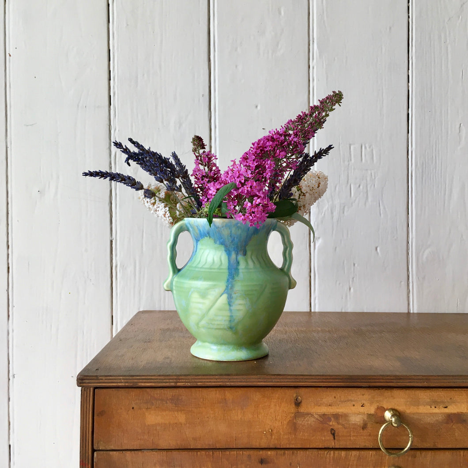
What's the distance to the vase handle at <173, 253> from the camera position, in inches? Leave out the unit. 36.0
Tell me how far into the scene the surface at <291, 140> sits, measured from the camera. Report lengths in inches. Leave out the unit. 33.7
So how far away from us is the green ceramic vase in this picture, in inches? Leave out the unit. 34.0
